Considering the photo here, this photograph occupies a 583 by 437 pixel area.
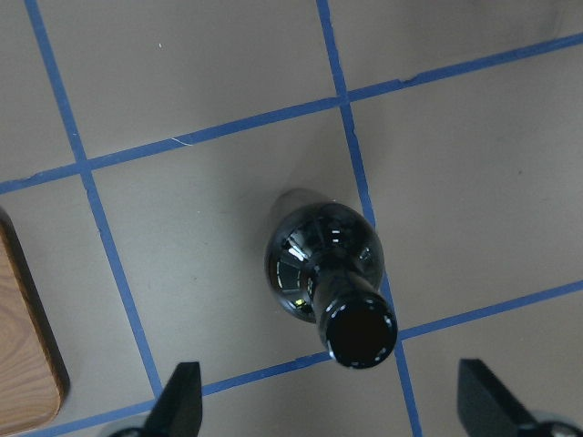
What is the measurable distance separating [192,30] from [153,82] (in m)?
0.057

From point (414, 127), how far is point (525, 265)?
0.593 feet

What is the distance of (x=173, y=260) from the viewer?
399 mm

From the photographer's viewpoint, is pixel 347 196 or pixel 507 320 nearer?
pixel 347 196

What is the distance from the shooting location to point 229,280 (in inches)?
15.98

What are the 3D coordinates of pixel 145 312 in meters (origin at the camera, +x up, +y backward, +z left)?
(-0.089, -0.405, 0.142)

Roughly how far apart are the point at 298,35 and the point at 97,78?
0.180m

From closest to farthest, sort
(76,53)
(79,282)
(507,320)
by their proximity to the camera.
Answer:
1. (76,53)
2. (79,282)
3. (507,320)

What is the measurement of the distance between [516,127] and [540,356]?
239mm

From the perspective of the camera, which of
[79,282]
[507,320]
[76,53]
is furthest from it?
[507,320]

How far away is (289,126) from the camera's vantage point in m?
0.387

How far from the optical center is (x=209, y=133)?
1.256ft

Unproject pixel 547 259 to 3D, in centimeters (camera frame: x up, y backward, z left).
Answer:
(-4.0, -42.5, -25.6)

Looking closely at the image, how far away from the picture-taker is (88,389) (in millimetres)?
413

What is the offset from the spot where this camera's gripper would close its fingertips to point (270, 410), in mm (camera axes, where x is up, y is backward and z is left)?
(-136, -270, 37)

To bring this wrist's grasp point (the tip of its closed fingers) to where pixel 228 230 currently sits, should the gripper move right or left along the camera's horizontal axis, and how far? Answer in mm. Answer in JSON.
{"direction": "left", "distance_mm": 74}

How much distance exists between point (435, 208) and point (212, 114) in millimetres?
228

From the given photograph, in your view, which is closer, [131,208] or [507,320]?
[131,208]

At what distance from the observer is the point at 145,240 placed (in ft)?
1.294

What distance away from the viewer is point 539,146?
406 millimetres

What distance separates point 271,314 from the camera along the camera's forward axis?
1.359 feet

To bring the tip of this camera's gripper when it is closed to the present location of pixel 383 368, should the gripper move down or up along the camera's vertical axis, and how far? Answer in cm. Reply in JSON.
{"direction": "down", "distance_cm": 9.4}

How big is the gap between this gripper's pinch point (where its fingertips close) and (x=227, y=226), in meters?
0.254

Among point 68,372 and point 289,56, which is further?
point 68,372

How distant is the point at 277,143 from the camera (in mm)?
388

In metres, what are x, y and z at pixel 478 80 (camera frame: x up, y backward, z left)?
(0.130, -0.392, -0.171)

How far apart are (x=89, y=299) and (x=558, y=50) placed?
49.8 cm
